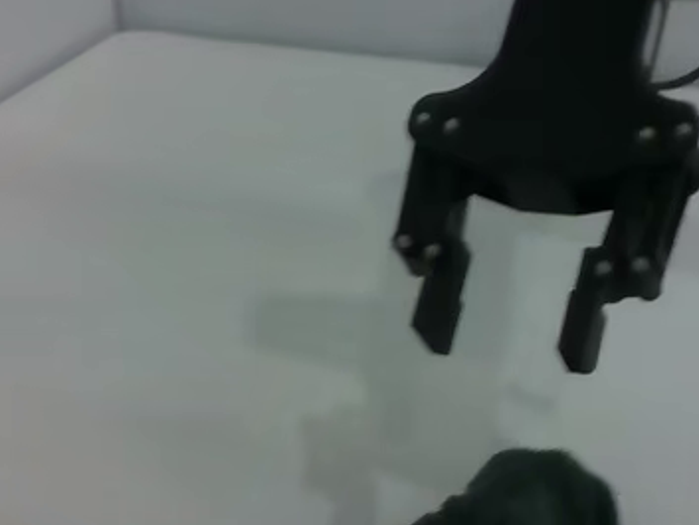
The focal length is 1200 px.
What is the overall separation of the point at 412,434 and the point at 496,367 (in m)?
0.062

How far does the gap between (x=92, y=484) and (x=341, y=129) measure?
0.372 m

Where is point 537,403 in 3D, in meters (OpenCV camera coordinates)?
(0.076, 0.057, 0.482)

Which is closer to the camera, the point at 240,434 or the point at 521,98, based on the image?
the point at 521,98

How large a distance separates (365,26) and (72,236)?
0.343 meters

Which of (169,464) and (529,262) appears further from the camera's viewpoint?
(529,262)

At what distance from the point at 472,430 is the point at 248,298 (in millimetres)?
139

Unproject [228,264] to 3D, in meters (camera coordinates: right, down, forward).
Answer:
(-0.058, 0.001, 0.584)

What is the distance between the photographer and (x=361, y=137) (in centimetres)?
73.8

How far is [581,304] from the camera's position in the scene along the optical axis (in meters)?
0.383

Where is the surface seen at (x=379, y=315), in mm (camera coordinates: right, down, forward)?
(13, 24, 542)

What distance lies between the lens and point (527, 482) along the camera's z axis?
0.388m

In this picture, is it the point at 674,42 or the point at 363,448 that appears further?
the point at 674,42

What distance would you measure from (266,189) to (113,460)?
25.6cm

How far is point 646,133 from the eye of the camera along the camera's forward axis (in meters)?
0.355

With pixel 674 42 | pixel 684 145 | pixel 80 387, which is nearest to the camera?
pixel 684 145

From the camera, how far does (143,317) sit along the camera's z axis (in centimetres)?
53.5

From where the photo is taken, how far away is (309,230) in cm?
62.1

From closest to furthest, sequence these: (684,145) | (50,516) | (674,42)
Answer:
(684,145)
(50,516)
(674,42)

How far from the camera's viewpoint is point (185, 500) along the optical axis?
0.420 metres

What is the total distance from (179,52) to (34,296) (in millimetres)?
365

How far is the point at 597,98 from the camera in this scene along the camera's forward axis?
0.360 m

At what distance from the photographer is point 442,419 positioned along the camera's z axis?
470 millimetres
